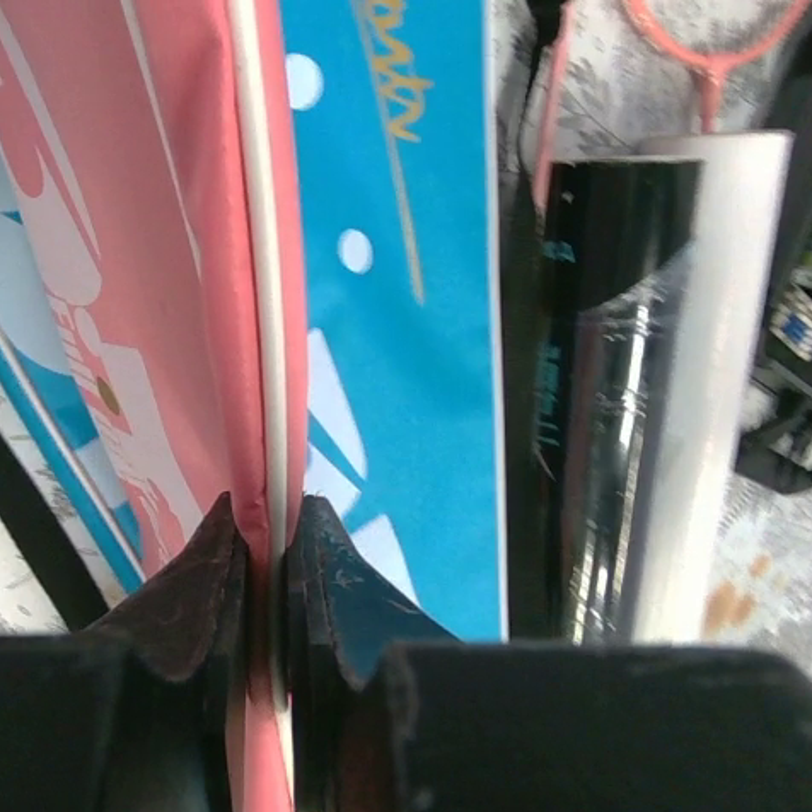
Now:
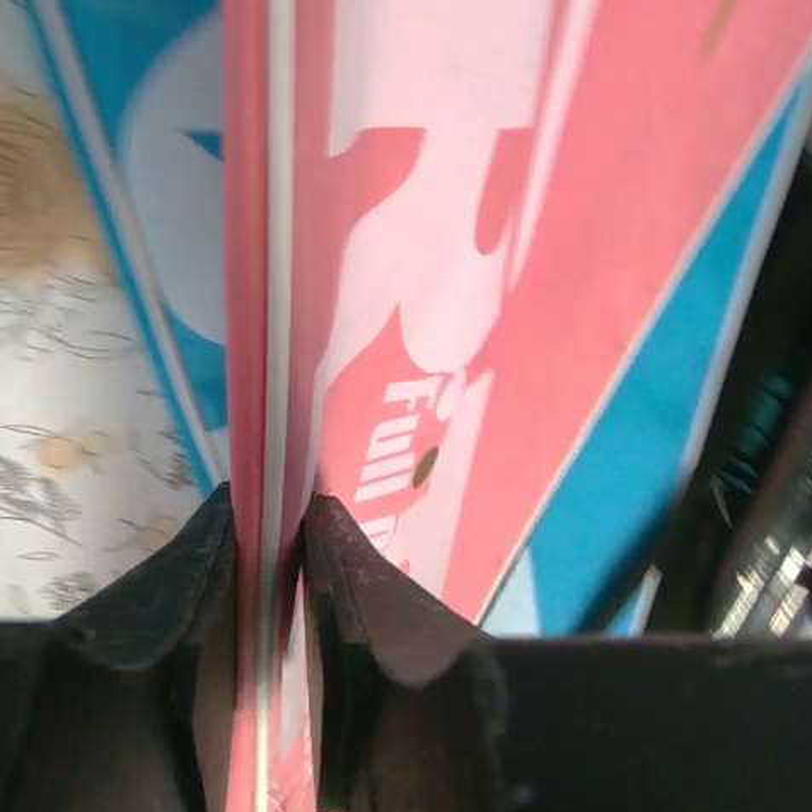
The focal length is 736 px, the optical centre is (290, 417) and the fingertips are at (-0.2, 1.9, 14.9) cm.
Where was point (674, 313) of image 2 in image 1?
[444, 302]
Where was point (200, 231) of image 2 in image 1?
[27, 288]
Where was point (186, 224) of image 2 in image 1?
[15, 285]
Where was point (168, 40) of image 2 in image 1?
out of view
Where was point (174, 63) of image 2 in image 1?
out of view
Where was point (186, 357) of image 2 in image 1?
[43, 392]
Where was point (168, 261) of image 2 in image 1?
[11, 315]
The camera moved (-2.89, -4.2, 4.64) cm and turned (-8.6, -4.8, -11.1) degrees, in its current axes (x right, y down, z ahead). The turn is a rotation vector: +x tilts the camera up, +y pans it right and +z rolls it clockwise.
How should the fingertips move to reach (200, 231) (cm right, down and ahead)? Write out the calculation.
Match in image 1: (27, 288)
Lens distortion: small
Without the rotation = (27, 288) rotated by (8.6, 4.8, 11.1) degrees = (125, 131)
Shift in y = 131 - 231 = -100 px
Pixels from centre = 131 - 417 = -286 px
Depth = (focal length · move down - pixels from centre · move ahead) / shift = (736 · (-4.2) - (-286) · 4.64) / (-100) = (-3091.2 - (-1327.04)) / (-100) = -1764.16 / (-100) = 17.6 cm
Right of the camera = (x - centre x) · depth / focal length = (200 - 290) · 17.6 / 736 = -2.2 cm
Down from the camera = (y - centre y) · depth / focal length = (231 - 417) · 17.6 / 736 = -4.4 cm
Offset = (right, down, depth) - fingertips = (-2.2, -4.4, 17.6) - (-0.2, 1.9, 14.9) = (-2.0, -6.3, 2.7) cm
Between the fingers? no
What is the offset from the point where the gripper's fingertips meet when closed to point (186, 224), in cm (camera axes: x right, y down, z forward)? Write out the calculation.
Match in image 1: (15, 285)
Lens distortion: small
Without the rotation = (15, 285) rotated by (8.6, 4.8, 11.1) degrees = (114, 126)
Shift in y = 126 - 224 = -98 px
Pixels from centre = 126 - 417 = -291 px
Depth = (focal length · move down - pixels from centre · move ahead) / shift = (736 · (-4.2) - (-291) · 4.64) / (-98) = (-3091.2 - (-1350.24)) / (-98) = -1740.96 / (-98) = 17.8 cm
Right of the camera = (x - centre x) · depth / focal length = (186 - 290) · 17.8 / 736 = -2.5 cm
Down from the camera = (y - centre y) · depth / focal length = (224 - 417) · 17.8 / 736 = -4.7 cm
Offset = (right, down, depth) - fingertips = (-2.5, -4.7, 17.8) - (-0.2, 1.9, 14.9) = (-2.3, -6.6, 2.9) cm
Between the fingers? no
